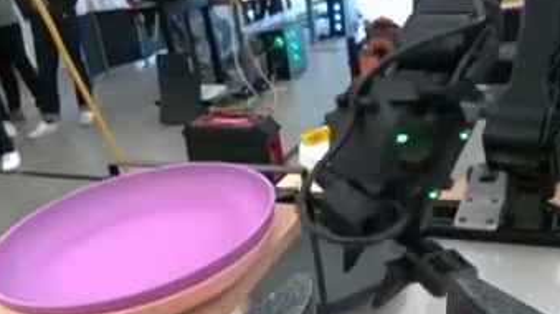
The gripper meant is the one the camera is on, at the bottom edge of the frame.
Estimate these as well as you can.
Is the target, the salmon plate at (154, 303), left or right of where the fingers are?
Left, that's it.
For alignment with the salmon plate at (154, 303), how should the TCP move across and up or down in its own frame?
Move 106 mm to the left and 90 mm down.
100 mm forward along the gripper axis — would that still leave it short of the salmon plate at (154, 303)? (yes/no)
yes
